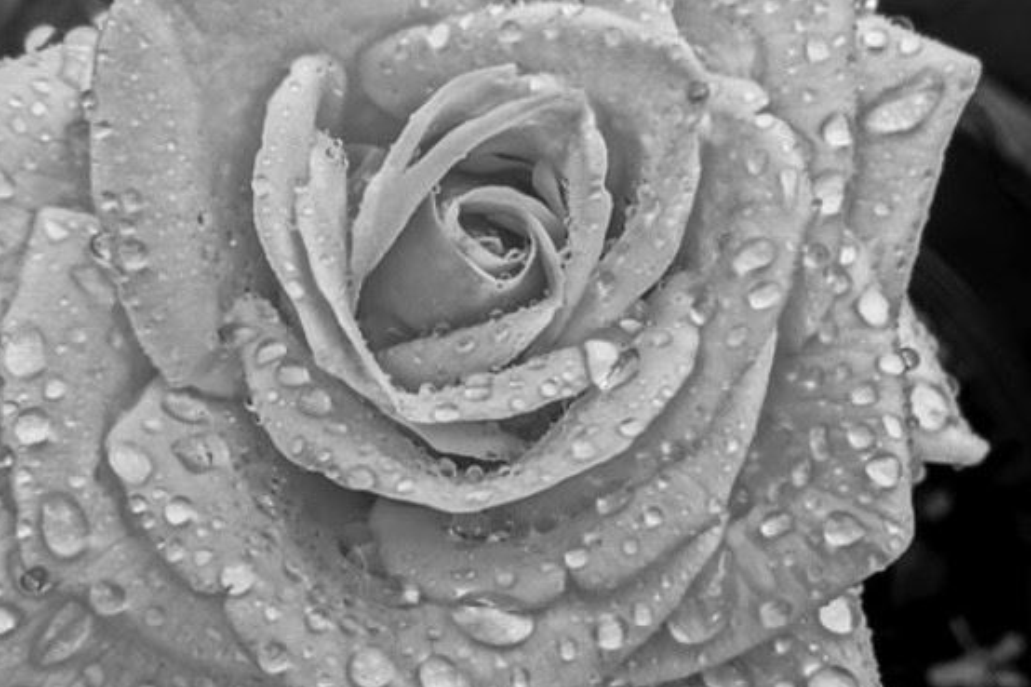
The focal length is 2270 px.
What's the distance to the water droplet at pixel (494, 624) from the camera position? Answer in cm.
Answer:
19.2 centimeters.
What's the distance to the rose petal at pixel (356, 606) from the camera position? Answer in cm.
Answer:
19.5 centimeters.
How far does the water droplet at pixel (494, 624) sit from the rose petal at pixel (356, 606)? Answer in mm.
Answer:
12 millimeters.
